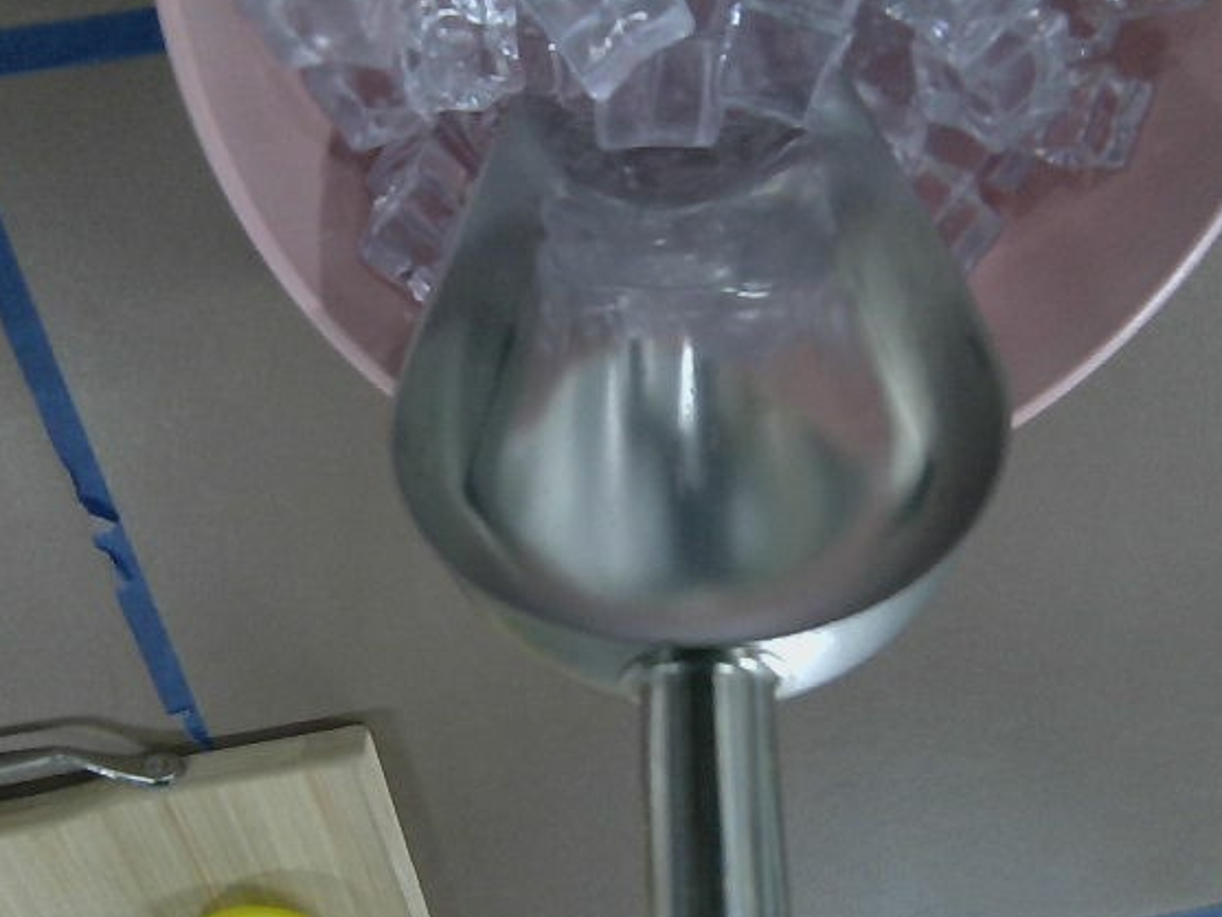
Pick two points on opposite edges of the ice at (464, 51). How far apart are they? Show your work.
True span ≈ 2.2 cm
Opposite edges: (404, 51), (516, 51)
Span in pixels = 516 - 404 = 112 px
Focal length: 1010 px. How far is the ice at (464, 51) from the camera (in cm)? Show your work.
Depth = focal length · true span / span in pixels = 1010 · 2.2 / 112 = 19.8 cm
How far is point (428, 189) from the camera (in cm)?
20.9
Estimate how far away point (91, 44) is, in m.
0.245
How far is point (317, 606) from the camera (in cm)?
32.5
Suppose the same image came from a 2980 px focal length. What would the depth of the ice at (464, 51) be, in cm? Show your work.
Depth = focal length · true span / span in pixels = 2980 · 2.2 / 112 = 58.5 cm
